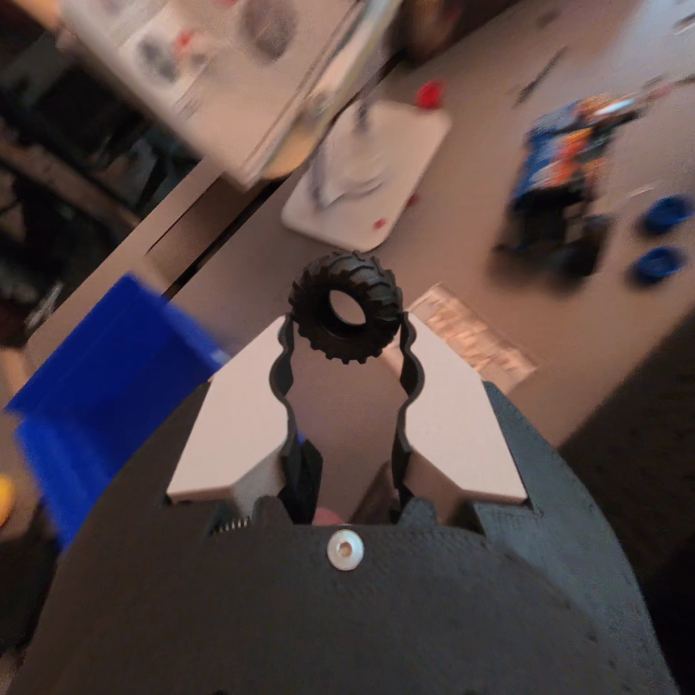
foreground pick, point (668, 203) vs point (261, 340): point (261, 340)
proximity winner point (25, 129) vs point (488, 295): point (488, 295)
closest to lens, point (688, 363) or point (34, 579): point (688, 363)
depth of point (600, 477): 0.251 m
